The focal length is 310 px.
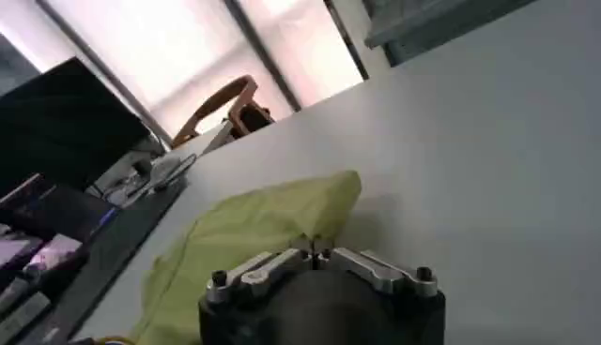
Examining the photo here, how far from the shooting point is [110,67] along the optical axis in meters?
2.229

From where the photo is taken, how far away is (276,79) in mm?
1877

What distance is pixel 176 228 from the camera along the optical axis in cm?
52.8

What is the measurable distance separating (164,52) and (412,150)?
2.138m

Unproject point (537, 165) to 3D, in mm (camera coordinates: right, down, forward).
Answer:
(167, -9, 220)

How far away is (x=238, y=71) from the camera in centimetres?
195.7

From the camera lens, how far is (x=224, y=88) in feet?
6.388

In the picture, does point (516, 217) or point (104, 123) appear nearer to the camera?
point (516, 217)

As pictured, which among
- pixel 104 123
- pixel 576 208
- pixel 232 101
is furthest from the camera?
pixel 232 101

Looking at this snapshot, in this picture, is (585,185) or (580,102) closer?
(585,185)

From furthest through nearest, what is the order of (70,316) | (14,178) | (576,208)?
(14,178) > (70,316) > (576,208)

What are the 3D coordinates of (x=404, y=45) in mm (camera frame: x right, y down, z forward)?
(420, -558, 1299)

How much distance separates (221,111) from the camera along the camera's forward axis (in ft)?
6.763

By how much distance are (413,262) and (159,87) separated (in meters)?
2.406

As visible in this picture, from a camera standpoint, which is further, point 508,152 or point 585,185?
point 508,152

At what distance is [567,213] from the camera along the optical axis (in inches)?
7.19

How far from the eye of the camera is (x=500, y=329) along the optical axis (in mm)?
157

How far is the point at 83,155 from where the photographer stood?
983 millimetres

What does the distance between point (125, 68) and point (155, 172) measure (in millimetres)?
1690

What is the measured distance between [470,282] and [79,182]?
1.129 metres

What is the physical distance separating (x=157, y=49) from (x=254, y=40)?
0.721 meters

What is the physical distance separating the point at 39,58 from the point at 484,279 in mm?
3159

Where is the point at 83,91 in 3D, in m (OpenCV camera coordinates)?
(-0.708, -0.279, 0.985)
